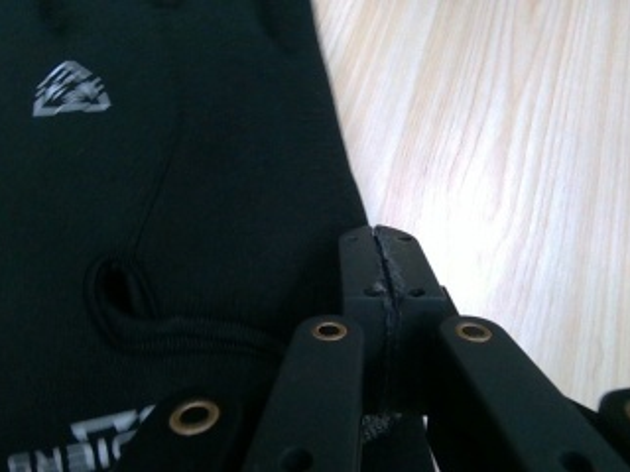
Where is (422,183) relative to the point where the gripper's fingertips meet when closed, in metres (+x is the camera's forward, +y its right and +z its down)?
(0.030, 0.021, -0.025)

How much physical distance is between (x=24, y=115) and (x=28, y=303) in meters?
0.047

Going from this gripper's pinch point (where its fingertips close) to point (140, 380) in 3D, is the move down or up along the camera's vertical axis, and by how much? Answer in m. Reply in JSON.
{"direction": "down", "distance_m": 0.022}

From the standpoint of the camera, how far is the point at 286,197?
117 millimetres

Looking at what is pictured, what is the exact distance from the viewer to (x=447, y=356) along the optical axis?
0.222ft

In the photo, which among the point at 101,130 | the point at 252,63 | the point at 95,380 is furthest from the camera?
the point at 252,63

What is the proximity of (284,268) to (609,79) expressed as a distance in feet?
0.539

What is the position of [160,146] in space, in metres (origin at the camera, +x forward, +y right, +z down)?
(0.114, -0.040, -0.024)

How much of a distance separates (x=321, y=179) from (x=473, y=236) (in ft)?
0.184

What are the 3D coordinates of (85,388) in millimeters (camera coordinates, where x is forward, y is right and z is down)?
(88, -46, 31)

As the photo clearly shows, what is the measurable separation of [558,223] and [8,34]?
0.581ft

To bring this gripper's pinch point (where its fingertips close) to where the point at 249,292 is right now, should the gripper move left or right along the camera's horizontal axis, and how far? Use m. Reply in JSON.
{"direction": "left", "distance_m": 0.031}

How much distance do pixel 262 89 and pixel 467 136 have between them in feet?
0.244

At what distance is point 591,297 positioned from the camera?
139 millimetres

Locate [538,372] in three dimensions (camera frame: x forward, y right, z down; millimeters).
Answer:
(60, 33, 20)

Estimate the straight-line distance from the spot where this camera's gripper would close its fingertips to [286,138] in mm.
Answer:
45

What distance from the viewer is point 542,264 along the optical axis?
0.140 metres

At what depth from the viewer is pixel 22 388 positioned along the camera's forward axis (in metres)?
0.086

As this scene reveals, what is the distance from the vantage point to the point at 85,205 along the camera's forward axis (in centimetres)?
9.9

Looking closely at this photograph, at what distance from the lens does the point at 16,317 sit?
0.090 metres

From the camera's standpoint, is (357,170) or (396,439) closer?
(396,439)

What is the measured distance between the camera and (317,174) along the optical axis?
123mm

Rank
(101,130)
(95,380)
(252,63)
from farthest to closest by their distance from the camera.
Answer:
(252,63) > (101,130) > (95,380)

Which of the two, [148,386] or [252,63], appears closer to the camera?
[148,386]

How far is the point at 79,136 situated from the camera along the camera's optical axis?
0.108 m

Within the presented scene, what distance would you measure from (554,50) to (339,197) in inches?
4.95

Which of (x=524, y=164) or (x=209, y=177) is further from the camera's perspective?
(x=524, y=164)
